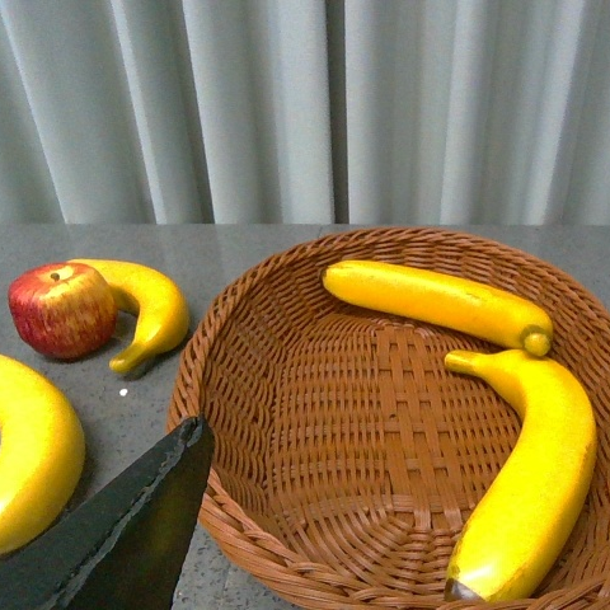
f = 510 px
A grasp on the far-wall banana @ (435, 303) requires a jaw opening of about 39 mm.
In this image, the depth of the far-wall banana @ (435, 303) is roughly 381 mm.
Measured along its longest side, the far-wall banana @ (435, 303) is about 176 mm.
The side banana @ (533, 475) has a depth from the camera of 235 mm.
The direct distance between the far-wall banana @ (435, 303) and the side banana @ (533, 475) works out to 170 mm.
